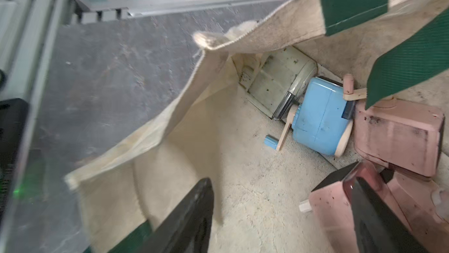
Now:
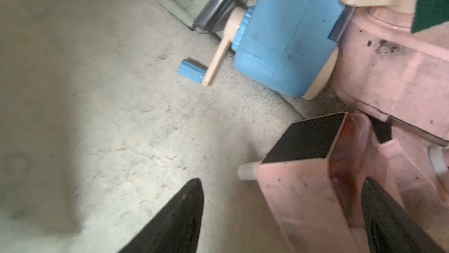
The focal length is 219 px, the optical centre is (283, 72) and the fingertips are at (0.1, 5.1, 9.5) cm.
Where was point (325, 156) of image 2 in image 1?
[341, 179]
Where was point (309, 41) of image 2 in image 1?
[331, 120]
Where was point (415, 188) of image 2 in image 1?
[418, 216]
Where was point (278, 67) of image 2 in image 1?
[316, 135]
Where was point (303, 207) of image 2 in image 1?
[335, 215]
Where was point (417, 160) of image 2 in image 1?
[414, 194]
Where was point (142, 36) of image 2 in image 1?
[245, 124]
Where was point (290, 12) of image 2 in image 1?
[319, 105]
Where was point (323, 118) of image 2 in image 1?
[347, 166]
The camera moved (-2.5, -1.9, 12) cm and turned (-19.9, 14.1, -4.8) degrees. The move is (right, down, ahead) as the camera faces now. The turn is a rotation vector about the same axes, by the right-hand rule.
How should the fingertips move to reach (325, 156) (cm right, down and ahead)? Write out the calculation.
In image 1: (341, 179)
Lens distortion: small, but non-square pixels can throw off triangulation
Estimated depth: about 11.0 cm
Right of the camera: about 2.1 cm
Down from the camera: about 3.9 cm
Offset = (right, down, depth) - fingertips = (2.1, 3.9, 11.0) - (0.1, 5.1, 9.5) = (2.0, -1.2, 1.5) cm
Would the fingertips close on that exact spot? no
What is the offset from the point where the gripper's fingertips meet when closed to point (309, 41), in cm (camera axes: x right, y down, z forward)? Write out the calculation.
In image 1: (331, 120)
Lens distortion: small
With the camera's turn undone = (331, 120) rotated by (19.9, -14.1, 4.8) degrees = (275, 44)
Disparity in x = 275 - 309 = -34 px
Pixels from centre = 275 - 283 = -8 px
Depth = (focal length * move right - pixels from centre * move ahead) / disparity = (219 * (-2.5) - (-8) * 12) / (-34) = (-547.5 - (-96)) / (-34) = -451.5 / (-34) = 13.3 cm
Right of the camera = (x - centre x) * depth / focal length = (309 - 283) * 13.3 / 219 = 1.6 cm
Down from the camera = (y - centre y) * depth / focal length = (41 - 72) * 13.3 / 219 = -1.9 cm
Offset = (right, down, depth) - fingertips = (1.6, -1.9, 13.3) - (0.1, 5.1, 9.5) = (1.5, -7.0, 3.8) cm
Would the fingertips close on that exact spot? no
